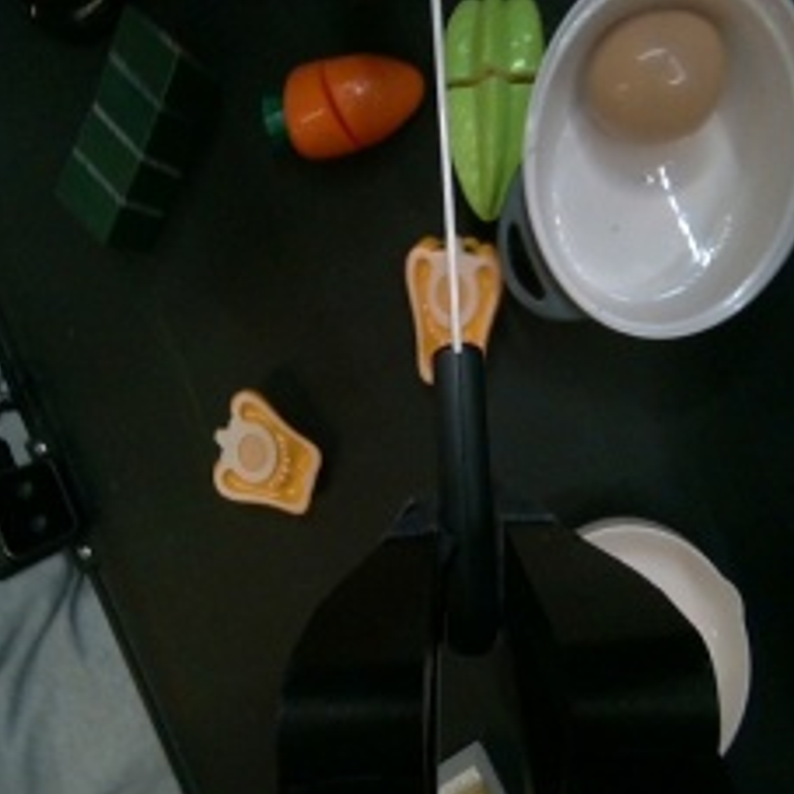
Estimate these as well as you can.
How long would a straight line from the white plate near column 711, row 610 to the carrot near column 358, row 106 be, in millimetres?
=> Approximately 254 millimetres.
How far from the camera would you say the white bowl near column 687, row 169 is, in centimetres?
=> Approximately 27.1 centimetres.
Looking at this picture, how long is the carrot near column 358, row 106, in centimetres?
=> Approximately 7.0 centimetres.
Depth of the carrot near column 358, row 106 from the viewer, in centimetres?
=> Approximately 27.1 centimetres.
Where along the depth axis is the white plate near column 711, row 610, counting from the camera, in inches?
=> Approximately 10.5 inches.
